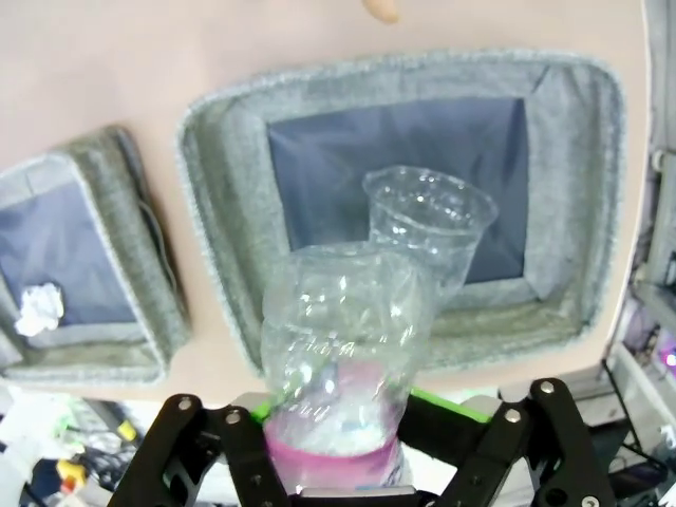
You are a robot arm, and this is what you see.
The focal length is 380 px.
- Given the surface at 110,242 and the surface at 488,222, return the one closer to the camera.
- The surface at 110,242.
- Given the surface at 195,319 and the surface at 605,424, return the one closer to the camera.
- The surface at 195,319.
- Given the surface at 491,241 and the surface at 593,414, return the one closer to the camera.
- The surface at 491,241.
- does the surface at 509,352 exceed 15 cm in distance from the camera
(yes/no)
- Yes.
